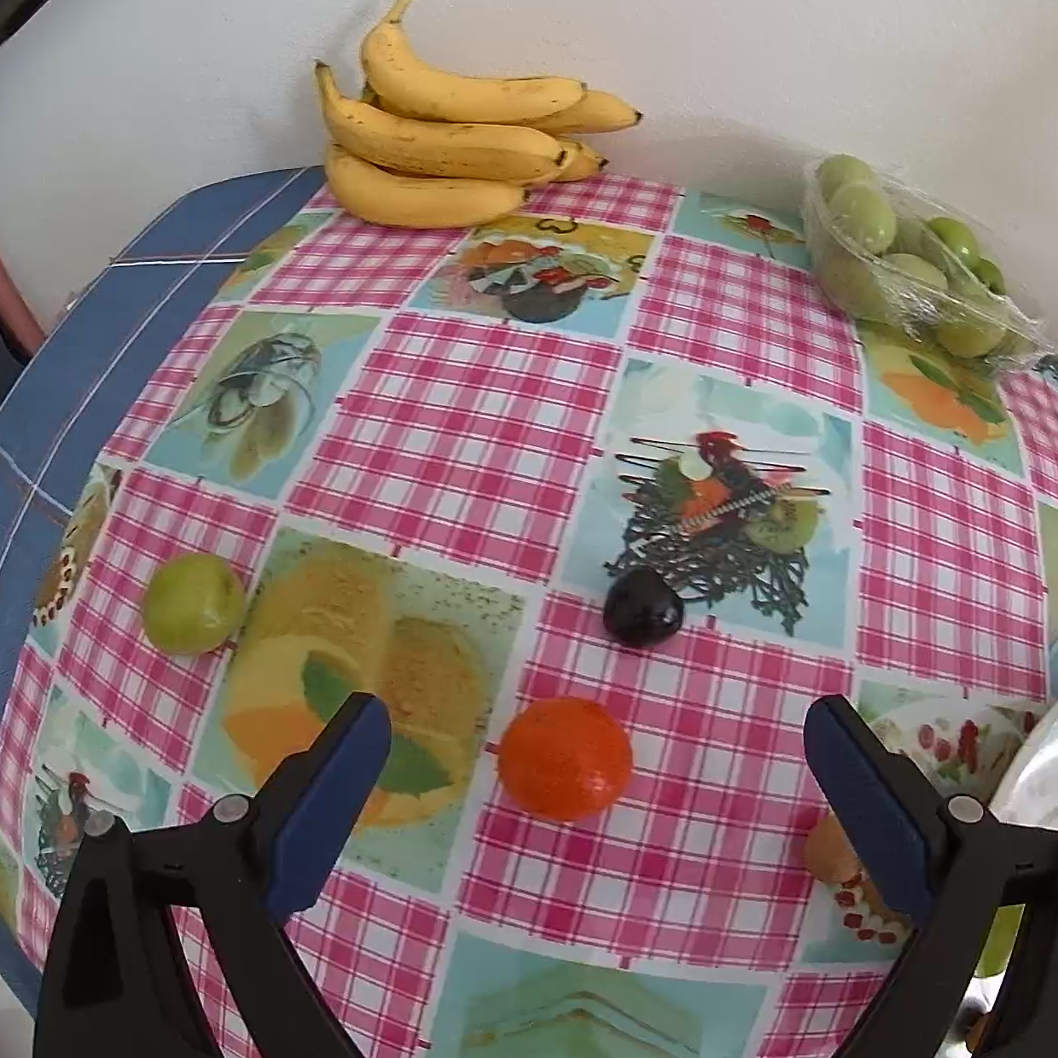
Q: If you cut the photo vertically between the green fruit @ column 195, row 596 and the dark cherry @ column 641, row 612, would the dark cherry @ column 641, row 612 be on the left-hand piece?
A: no
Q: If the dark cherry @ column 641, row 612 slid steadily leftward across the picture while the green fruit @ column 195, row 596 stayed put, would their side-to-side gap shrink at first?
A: yes
